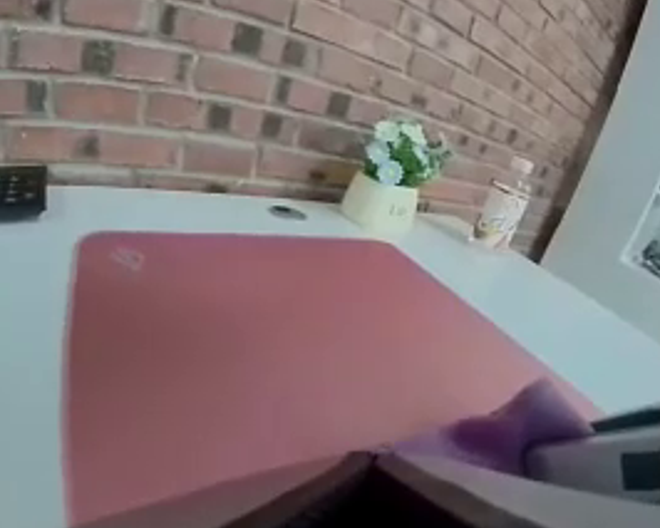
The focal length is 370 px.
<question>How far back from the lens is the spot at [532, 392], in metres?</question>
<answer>0.187 metres</answer>
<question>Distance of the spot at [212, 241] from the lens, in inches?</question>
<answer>16.1 inches</answer>
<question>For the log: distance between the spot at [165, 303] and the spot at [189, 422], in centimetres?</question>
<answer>11.9 centimetres</answer>
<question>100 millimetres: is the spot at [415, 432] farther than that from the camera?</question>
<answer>Yes</answer>
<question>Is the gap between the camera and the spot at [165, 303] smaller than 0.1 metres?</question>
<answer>No</answer>
